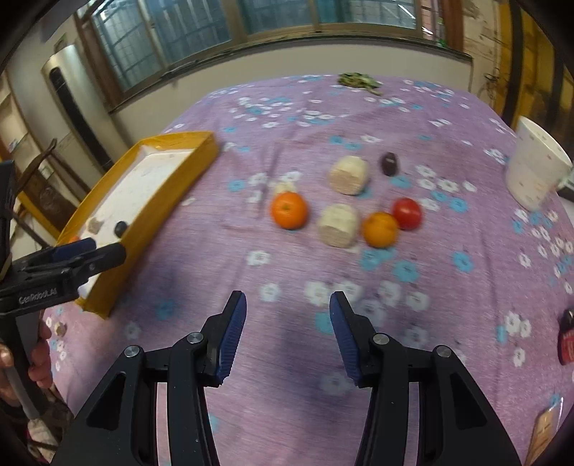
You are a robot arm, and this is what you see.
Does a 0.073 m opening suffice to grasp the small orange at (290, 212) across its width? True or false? True.
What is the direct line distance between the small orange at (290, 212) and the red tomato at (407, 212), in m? Approx. 0.106 m.
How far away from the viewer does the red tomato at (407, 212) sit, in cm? Approx. 17.2 cm.
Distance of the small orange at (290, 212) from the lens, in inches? Approx. 7.7 in.
